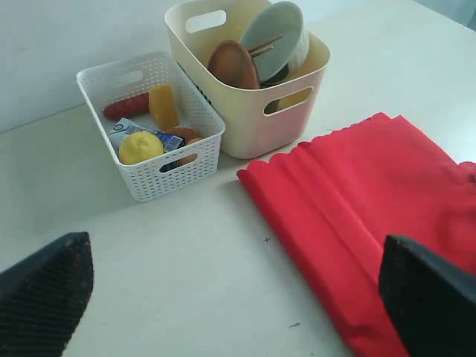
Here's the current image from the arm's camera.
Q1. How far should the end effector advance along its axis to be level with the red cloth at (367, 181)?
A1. approximately 37.7 centimetres

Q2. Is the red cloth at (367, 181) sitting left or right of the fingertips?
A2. right

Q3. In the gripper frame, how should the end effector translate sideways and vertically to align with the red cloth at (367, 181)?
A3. right by 18.4 centimetres, down by 13.7 centimetres

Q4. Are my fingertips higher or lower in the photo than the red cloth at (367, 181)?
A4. lower

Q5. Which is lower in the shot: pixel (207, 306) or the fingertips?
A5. pixel (207, 306)

